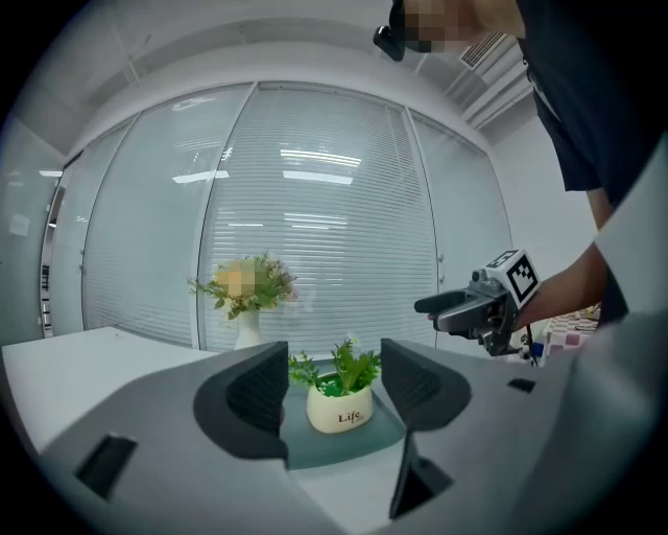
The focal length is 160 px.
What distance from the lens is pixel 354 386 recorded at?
8.56 inches

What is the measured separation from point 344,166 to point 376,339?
0.734 metres

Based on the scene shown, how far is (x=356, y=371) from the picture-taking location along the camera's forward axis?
216mm

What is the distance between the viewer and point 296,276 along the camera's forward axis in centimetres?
54.4

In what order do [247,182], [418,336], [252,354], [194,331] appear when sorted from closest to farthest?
[252,354] → [194,331] → [247,182] → [418,336]

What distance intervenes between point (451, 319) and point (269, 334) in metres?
0.540

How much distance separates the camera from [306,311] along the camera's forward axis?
1.773 ft

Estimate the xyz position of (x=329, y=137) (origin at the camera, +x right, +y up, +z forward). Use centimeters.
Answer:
(-2.3, 61.9, 62.0)

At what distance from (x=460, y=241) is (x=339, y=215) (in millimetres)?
672

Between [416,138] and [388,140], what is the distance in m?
0.221

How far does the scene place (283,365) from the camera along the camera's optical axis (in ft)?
0.262

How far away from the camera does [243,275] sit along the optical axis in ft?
0.966

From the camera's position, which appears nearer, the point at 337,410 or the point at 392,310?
the point at 337,410

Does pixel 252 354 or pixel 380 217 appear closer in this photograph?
pixel 252 354

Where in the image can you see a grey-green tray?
(395, 428)

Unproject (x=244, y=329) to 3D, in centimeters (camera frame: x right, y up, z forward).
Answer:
(-20.5, -14.4, 31.9)

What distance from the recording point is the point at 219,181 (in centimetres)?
50.1

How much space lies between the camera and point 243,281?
28.5 cm
